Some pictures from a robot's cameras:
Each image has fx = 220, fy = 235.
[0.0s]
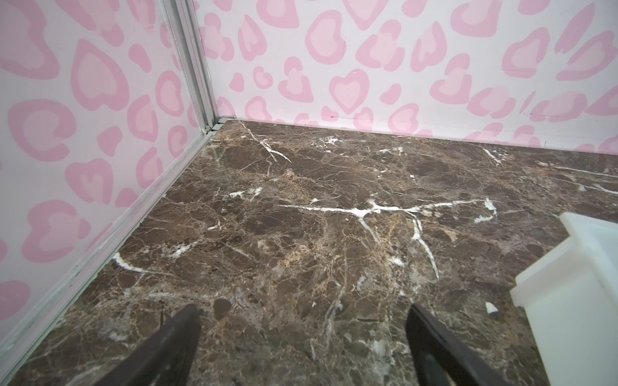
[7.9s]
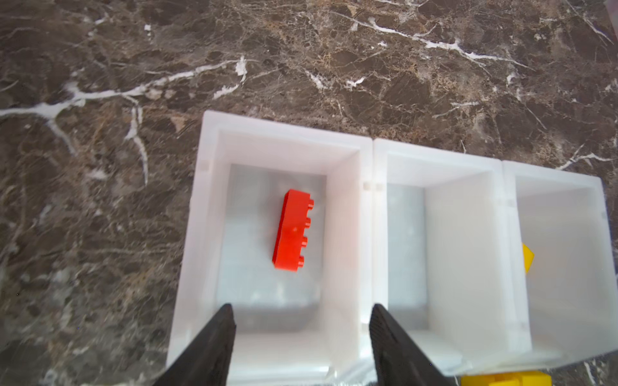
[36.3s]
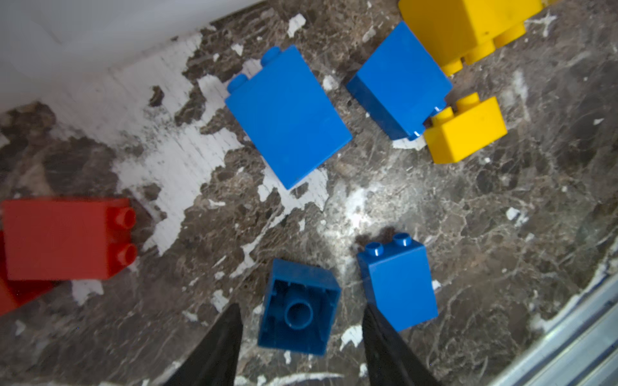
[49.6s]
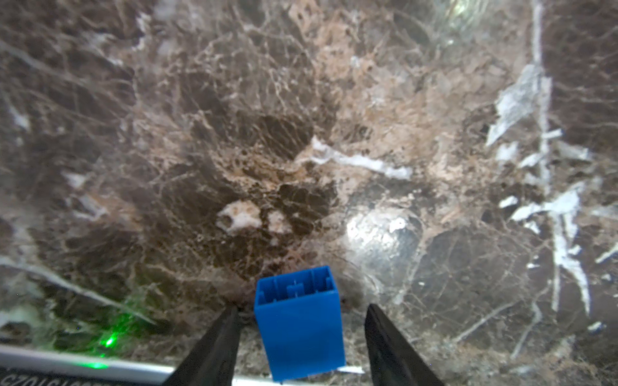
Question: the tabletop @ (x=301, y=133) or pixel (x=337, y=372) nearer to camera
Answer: tabletop @ (x=301, y=133)

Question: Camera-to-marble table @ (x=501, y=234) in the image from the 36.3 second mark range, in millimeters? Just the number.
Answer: 133

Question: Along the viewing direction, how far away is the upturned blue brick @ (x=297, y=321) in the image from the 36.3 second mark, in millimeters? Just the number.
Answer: 102

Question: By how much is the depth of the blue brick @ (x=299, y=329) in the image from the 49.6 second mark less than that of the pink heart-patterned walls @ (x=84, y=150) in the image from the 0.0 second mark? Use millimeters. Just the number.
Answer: 181

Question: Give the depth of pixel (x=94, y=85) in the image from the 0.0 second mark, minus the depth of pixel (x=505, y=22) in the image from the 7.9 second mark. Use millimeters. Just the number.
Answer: -73

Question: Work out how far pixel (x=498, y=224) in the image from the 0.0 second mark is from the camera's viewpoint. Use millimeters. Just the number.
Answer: 261

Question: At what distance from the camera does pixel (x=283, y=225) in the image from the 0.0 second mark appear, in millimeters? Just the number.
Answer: 256

